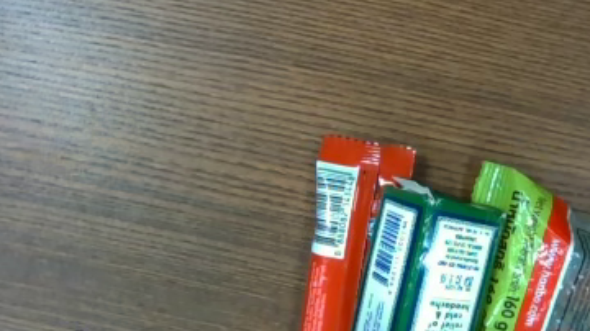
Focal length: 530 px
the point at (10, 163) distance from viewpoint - 210 millimetres
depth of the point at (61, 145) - 207 millimetres
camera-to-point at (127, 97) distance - 204 millimetres
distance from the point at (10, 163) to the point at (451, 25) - 172 millimetres
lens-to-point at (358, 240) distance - 179 millimetres
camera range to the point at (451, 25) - 190 millimetres
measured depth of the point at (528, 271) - 166 millimetres
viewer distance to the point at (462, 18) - 190 millimetres
